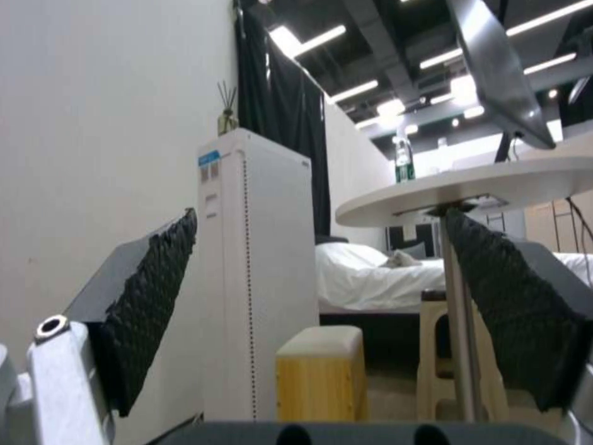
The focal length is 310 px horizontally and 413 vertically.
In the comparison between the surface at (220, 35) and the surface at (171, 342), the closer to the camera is the surface at (171, 342).
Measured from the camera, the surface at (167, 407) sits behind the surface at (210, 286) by 0.7 feet.
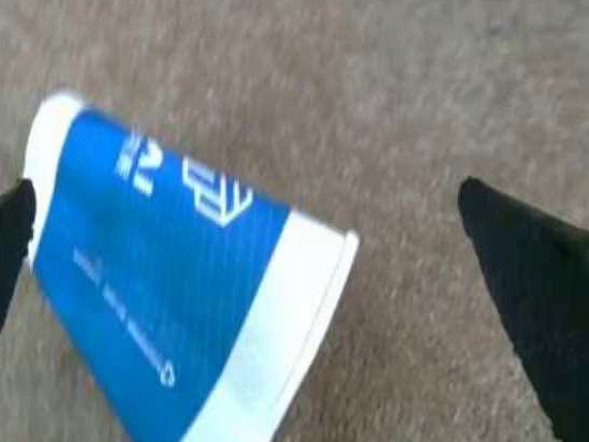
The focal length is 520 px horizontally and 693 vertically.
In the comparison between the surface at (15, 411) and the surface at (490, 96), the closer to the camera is the surface at (15, 411).
